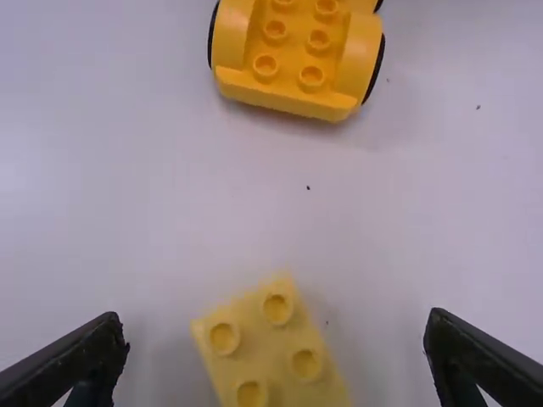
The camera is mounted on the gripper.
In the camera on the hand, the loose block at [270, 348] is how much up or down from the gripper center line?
Down: 0.3 centimetres.
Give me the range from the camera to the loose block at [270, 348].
~9.2 centimetres.
